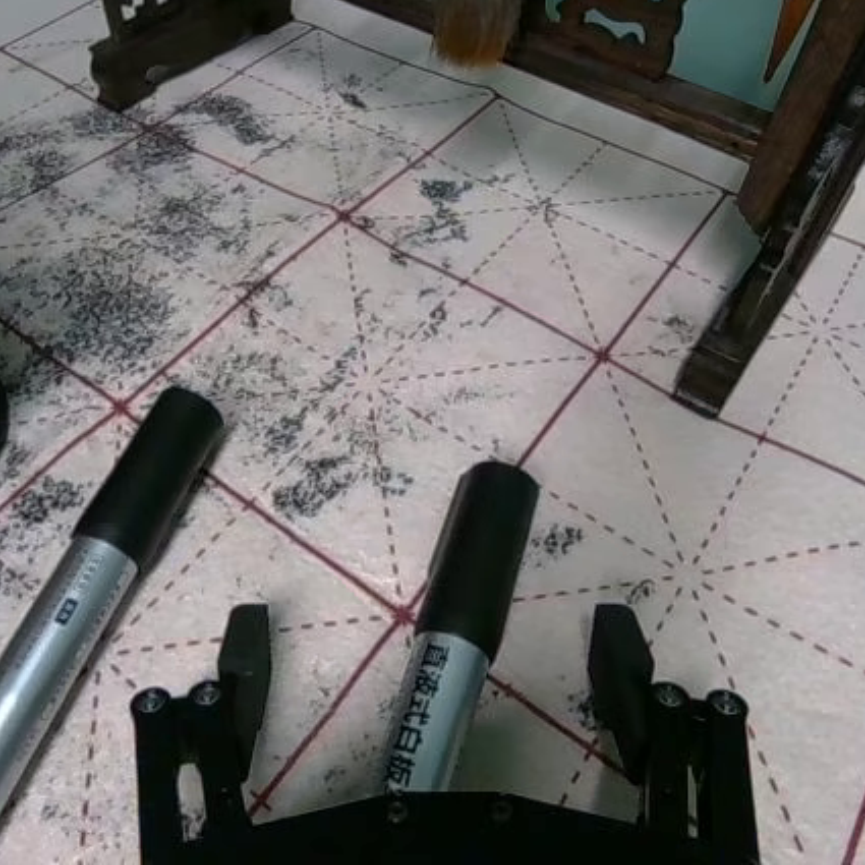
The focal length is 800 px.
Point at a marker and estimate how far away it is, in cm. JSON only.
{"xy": [125, 528], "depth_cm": 18.6}
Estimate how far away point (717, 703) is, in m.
0.132
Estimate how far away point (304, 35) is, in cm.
35.7
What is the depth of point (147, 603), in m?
0.190
